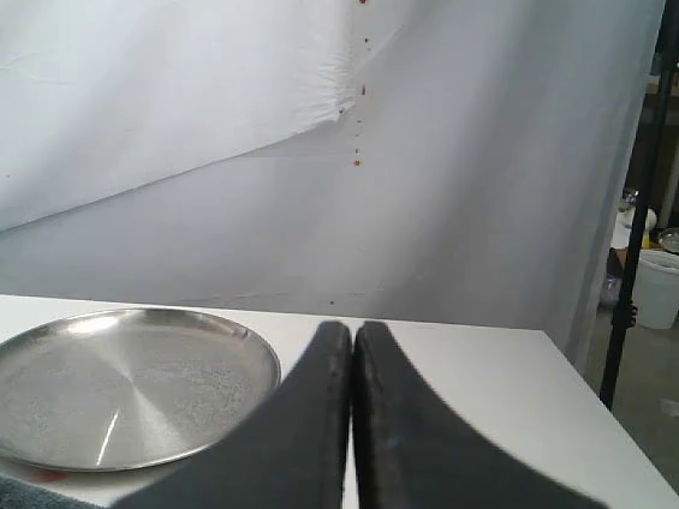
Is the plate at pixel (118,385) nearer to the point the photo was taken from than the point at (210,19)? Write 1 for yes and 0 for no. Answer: 1
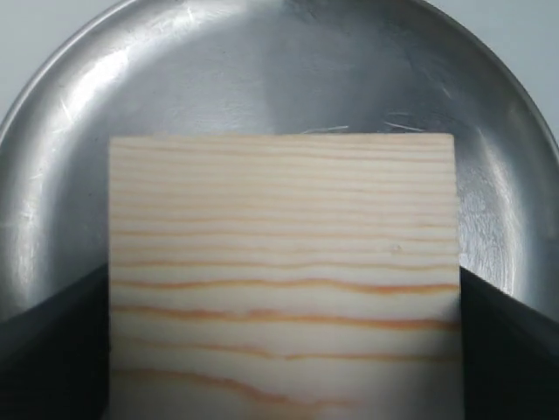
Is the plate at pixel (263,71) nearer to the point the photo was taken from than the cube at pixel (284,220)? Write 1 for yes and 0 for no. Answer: 0
